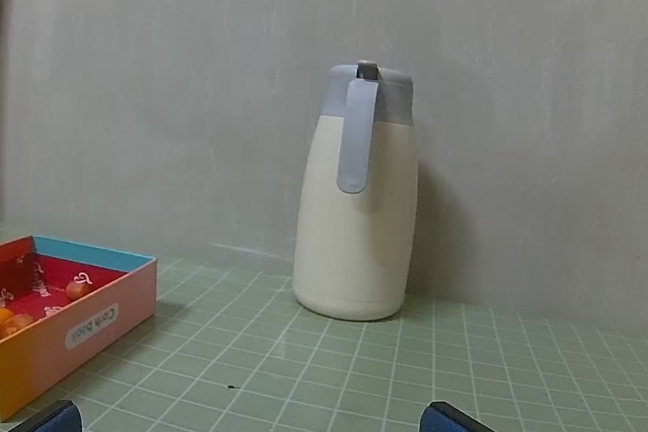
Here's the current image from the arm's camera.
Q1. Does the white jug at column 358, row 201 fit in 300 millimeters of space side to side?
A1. yep

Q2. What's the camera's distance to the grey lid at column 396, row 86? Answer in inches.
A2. about 18.8 inches

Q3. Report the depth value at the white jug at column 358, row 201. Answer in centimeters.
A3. about 49.6 centimeters

